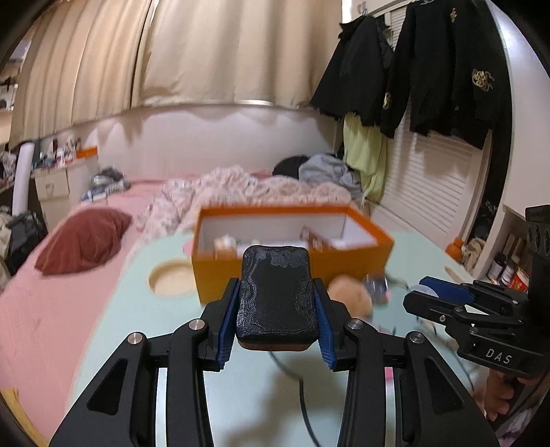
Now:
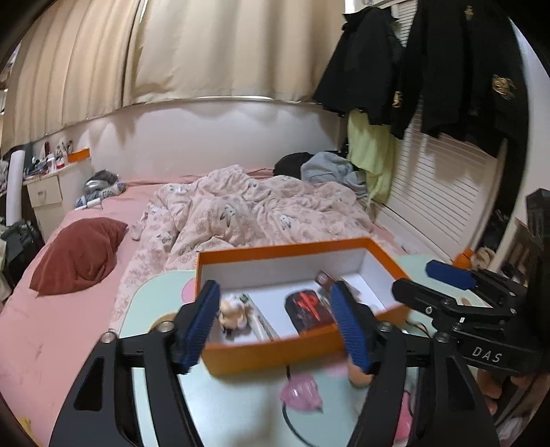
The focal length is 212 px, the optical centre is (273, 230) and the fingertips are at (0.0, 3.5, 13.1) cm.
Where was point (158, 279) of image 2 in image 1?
[158, 243]
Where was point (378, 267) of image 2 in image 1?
[357, 229]
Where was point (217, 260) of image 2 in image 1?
[216, 213]
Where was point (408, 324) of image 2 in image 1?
[387, 280]
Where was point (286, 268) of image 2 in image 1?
[275, 228]
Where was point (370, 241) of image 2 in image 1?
[350, 208]
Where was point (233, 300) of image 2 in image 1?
[227, 238]
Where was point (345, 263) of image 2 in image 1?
[328, 229]
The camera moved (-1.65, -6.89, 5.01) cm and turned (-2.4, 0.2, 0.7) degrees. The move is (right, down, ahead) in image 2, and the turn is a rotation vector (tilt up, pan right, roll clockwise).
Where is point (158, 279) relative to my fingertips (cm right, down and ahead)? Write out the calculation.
Match in image 1: (158, 243)
Lens distortion: too large to triangulate
Depth by eye ≈ 27.5 cm
Right of the camera ≈ -17.1 cm
Down from the camera ≈ 7.3 cm
From the fingertips = (right, down, depth) − fingertips = (-17.1, 7.3, 27.5) − (0.0, 3.5, 13.1) = (-17.1, 3.8, 14.4) cm
Between the fingers? no
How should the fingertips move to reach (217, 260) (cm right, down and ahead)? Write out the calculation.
Match in image 1: (216, 213)
Lens distortion: small
Corrected for the turn = (216, 213) rotated by (2.4, -0.2, -0.7) degrees = (215, 205)
Shift in y = 205 − 260 = -55 px
Pixels from centre = 205 − 230 = -25 px
Depth = (focal length × move down − pixels from centre × move ahead) ÷ shift = (212 × (-6.89) − (-25) × 5.01) ÷ (-55) = (-1460.68 − (-125.25)) ÷ (-55) = -1335.43 ÷ (-55) = 24.3 cm
Right of the camera ≈ -6.7 cm
Down from the camera ≈ 3.6 cm
From the fingertips = (right, down, depth) − fingertips = (-6.7, 3.6, 24.3) − (0.0, 3.5, 13.1) = (-6.7, 0.1, 11.2) cm
Between the fingers? no
